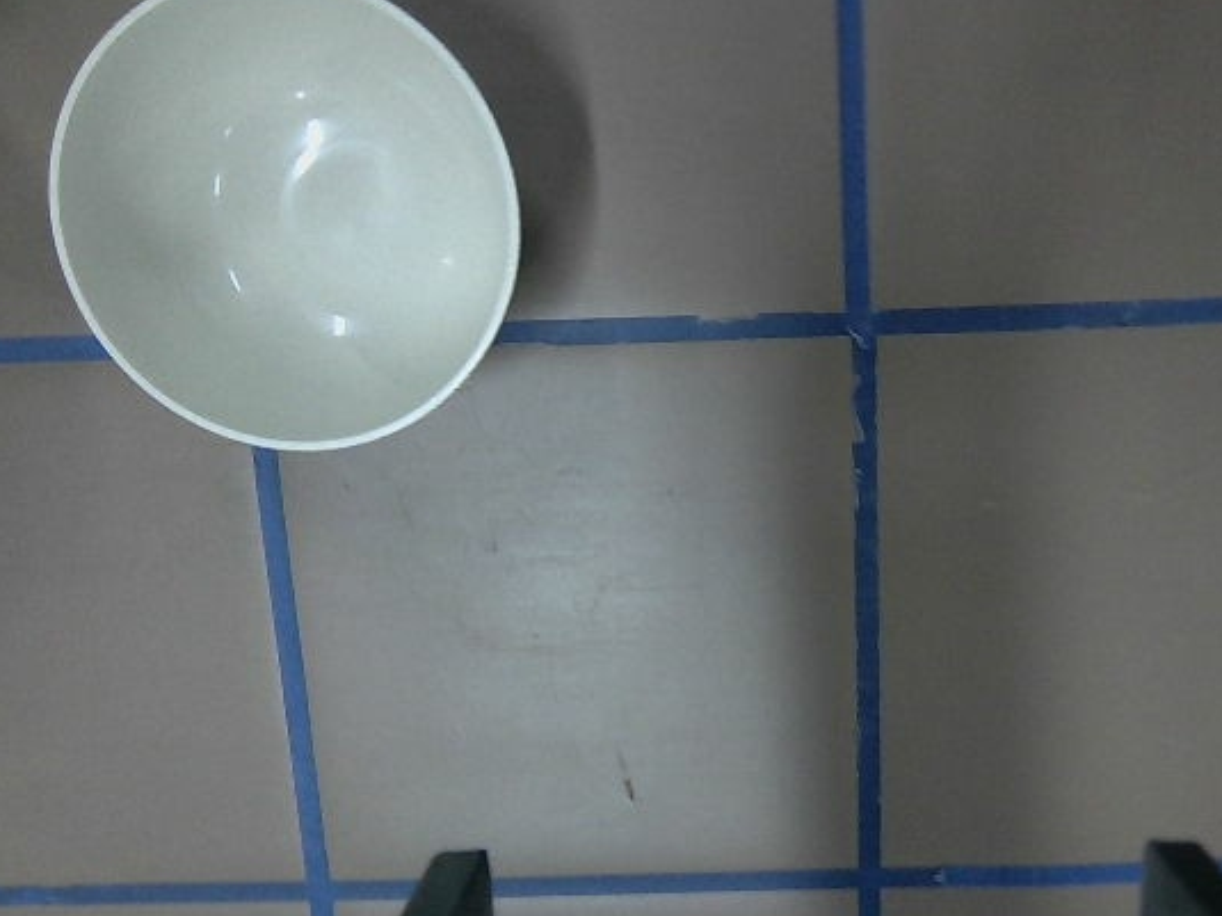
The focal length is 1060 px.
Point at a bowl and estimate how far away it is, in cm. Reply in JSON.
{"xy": [282, 181], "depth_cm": 40.5}
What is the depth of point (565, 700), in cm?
44.9
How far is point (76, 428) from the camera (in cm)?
42.7
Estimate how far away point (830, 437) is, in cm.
42.3
